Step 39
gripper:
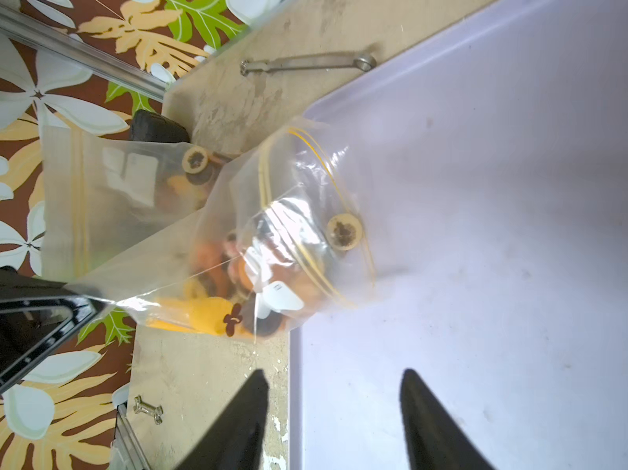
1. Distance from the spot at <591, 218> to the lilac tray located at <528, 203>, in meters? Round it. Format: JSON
{"estimate_m": 0.03}
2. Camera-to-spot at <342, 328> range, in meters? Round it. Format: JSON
{"estimate_m": 0.23}
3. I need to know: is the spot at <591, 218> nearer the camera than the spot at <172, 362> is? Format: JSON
{"estimate": true}
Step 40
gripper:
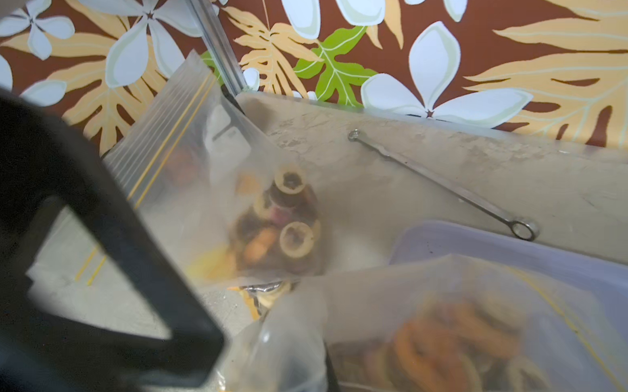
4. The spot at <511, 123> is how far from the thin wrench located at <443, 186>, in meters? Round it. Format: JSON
{"estimate_m": 0.14}
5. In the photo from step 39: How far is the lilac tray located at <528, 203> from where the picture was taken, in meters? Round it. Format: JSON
{"estimate_m": 0.15}
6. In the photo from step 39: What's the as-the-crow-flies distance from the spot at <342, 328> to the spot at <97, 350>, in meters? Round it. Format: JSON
{"estimate_m": 0.68}
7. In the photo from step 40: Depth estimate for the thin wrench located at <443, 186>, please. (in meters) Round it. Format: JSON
{"estimate_m": 0.29}
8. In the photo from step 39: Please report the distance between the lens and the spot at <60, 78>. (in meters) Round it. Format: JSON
{"estimate_m": 0.57}
